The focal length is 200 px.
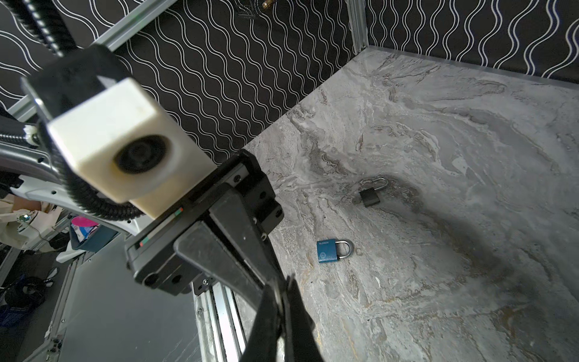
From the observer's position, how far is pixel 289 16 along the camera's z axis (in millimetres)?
600

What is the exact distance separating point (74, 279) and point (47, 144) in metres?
0.911

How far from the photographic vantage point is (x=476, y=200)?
1.060 ft

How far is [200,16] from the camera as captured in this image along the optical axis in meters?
0.505

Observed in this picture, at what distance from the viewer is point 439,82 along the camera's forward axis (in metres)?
0.480

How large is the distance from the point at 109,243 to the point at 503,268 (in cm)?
98.5

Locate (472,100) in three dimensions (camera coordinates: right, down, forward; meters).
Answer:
(0.400, -0.145, 0.418)

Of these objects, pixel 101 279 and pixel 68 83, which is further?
pixel 101 279

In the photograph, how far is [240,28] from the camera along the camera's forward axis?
559 millimetres

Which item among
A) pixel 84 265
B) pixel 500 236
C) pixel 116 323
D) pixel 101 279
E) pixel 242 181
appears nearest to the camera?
pixel 242 181

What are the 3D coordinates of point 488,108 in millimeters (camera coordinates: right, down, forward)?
(410, -124, 395)

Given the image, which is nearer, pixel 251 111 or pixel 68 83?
pixel 68 83

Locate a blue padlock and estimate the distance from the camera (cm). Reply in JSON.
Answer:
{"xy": [334, 251], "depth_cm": 36.0}

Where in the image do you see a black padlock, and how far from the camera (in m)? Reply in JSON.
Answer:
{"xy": [370, 195], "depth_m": 0.393}

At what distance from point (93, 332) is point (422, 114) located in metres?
0.932

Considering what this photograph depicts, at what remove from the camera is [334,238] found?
0.374 meters

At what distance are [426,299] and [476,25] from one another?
55.4cm

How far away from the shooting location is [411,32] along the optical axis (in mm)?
579

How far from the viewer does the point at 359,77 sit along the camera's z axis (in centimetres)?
62.2
